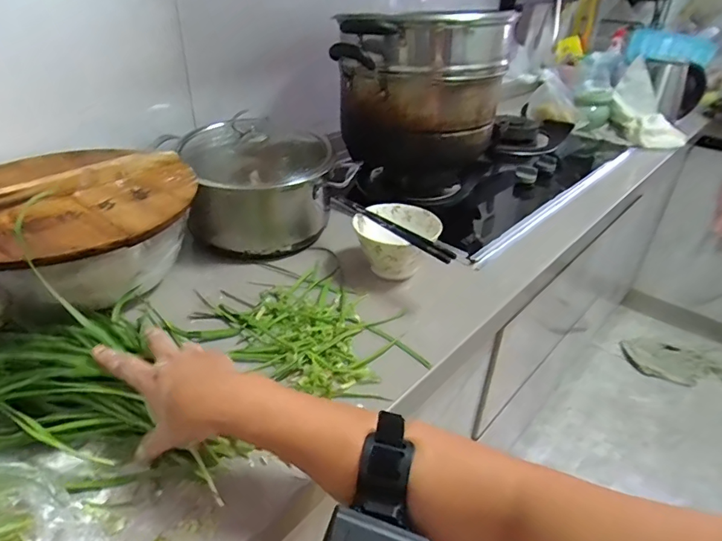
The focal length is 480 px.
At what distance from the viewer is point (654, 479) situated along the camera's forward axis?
1344mm

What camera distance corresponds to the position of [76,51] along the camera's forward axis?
0.655m

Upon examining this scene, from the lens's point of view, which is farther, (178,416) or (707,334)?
(707,334)

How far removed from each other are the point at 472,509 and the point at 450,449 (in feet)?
0.135

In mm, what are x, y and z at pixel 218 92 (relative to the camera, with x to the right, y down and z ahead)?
(-257, -321, 859)

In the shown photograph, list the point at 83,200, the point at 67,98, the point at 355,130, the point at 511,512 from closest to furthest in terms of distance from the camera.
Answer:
the point at 511,512, the point at 83,200, the point at 67,98, the point at 355,130

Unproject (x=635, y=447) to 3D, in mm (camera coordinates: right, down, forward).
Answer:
(817, 528, 1416)

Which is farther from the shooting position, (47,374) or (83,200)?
(83,200)

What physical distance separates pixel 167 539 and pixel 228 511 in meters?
0.049

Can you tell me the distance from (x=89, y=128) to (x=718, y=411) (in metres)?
1.890

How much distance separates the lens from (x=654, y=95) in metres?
1.366

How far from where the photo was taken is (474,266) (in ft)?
2.365

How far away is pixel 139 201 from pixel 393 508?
1.445 ft

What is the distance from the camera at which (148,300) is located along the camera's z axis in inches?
24.72

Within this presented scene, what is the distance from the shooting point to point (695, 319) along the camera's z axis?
180.8 cm

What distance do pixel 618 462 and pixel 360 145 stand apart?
117.6 cm

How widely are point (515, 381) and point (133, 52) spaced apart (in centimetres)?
136.2

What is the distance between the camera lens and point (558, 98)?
125.9cm

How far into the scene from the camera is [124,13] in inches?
26.66

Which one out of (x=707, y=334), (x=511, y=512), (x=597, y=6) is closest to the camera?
(x=511, y=512)

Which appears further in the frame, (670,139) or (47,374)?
(670,139)

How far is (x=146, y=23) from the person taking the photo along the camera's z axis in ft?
2.347

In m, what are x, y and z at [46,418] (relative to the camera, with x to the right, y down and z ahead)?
(-0.290, 0.137, 0.439)
